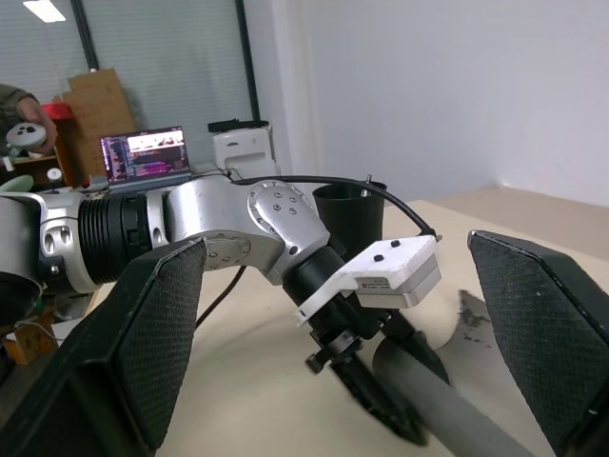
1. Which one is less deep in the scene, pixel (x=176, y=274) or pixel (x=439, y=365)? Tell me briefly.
Of pixel (x=176, y=274) and pixel (x=439, y=365), the one in front from the camera's view is pixel (x=176, y=274).
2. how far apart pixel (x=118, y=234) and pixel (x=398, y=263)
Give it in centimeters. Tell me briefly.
The distance from pixel (x=118, y=234) to pixel (x=398, y=263) is 17.3 cm.
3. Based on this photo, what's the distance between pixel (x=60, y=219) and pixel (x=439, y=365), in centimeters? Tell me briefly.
distance from pixel (x=60, y=219) to pixel (x=439, y=365) is roughly 26.9 cm
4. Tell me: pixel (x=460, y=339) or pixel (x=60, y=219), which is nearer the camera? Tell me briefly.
Measured from the camera, the closer of pixel (x=460, y=339) and pixel (x=60, y=219) is pixel (x=60, y=219).
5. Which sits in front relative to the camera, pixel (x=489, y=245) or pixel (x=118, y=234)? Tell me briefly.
Out of pixel (x=489, y=245) and pixel (x=118, y=234), closest to the camera is pixel (x=489, y=245).
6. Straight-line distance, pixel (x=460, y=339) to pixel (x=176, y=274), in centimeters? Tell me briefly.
The segment joining pixel (x=460, y=339) and pixel (x=176, y=274) has a length of 30.2 cm.
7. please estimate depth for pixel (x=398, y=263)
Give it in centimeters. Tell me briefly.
The distance between the lens and pixel (x=398, y=263) is 21.3 cm.
